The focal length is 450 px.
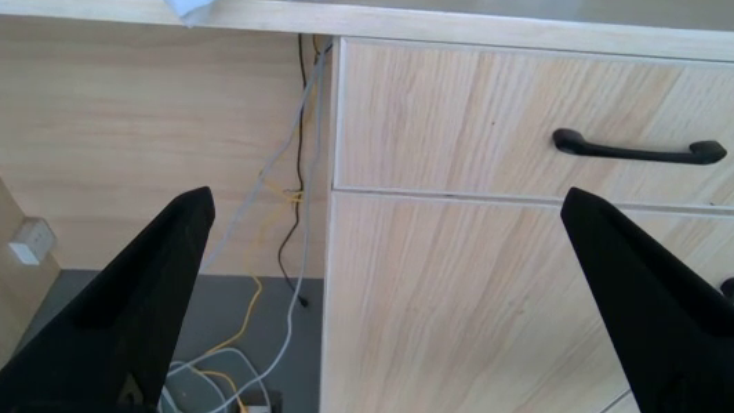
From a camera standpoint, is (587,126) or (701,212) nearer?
(587,126)

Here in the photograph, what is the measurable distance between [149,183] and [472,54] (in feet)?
2.71

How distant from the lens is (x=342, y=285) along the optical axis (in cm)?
40.8

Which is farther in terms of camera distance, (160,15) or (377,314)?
(377,314)

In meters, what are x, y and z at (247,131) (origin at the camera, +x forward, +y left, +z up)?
(0.834, 0.214, 0.132)

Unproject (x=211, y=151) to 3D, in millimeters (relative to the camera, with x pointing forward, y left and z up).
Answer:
(865, 290, 101)

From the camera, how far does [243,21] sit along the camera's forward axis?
0.811ft

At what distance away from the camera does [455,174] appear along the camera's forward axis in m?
0.32

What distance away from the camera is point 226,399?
92.5 centimetres

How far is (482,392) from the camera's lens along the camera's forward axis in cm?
56.0

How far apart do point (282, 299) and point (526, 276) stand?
0.77m

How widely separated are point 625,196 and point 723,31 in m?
0.12

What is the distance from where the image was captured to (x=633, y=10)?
24.7cm

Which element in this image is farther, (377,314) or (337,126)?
(377,314)

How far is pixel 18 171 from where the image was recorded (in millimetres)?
896

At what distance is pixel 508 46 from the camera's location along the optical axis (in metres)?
0.25

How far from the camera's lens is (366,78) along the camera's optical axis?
0.27 m

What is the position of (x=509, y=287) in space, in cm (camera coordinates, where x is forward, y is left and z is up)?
(40.7, -12.8, -7.4)

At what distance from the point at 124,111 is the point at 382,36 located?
70.9 centimetres

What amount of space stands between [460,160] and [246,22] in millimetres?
156

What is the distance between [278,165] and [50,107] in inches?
15.88

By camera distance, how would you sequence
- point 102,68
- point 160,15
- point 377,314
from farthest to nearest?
point 102,68 → point 377,314 → point 160,15

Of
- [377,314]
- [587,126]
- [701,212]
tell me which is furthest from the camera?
[377,314]
